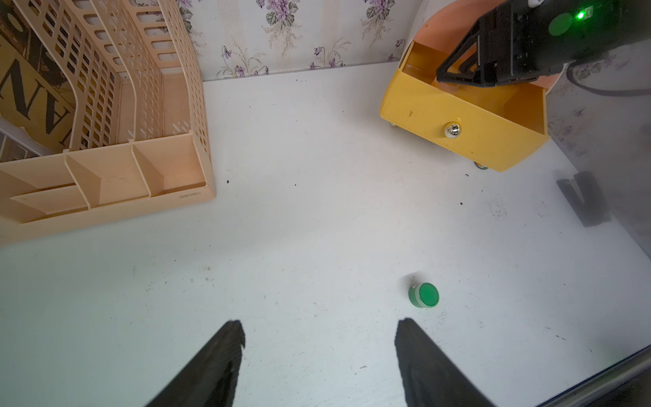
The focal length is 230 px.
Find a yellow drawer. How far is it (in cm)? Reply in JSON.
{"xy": [493, 129], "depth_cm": 32.2}
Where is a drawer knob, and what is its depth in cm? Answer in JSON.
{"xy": [453, 128], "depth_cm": 33.8}
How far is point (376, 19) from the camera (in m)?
0.550
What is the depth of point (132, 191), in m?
0.365
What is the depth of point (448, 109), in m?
0.328
